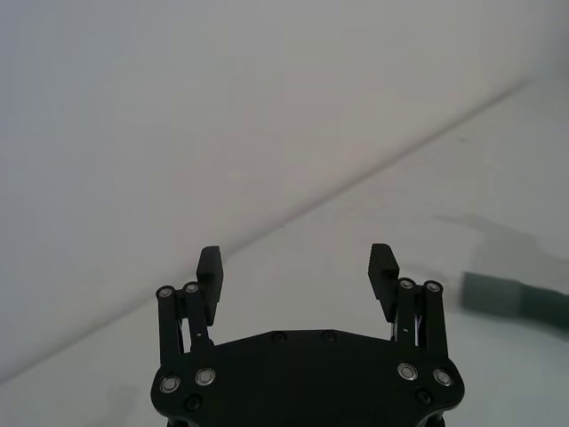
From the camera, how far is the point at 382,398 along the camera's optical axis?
8.9 centimetres

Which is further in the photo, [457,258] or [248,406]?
[457,258]

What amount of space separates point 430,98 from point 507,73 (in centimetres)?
24.6

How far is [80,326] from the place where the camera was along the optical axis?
38.3 cm

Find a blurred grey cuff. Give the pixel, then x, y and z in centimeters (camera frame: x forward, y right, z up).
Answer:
(498, 294), at (32.7, 20.3, -7.5)

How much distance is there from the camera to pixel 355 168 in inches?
22.31

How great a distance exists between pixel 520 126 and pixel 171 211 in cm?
57.0

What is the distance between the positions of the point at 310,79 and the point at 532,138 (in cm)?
37.1

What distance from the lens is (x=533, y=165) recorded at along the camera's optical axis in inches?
19.16

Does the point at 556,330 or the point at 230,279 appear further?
the point at 230,279

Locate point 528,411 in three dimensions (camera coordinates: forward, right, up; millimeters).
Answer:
(242, 171, -137)

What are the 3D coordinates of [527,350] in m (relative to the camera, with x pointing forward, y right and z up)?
(0.281, 0.198, -0.109)

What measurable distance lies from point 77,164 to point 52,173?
0.022 m

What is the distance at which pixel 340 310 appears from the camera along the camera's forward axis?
0.347 meters

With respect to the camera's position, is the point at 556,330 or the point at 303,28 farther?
the point at 303,28

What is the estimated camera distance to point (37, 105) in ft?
0.927

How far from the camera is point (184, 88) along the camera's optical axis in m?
0.357

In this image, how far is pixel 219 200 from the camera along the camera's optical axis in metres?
0.441
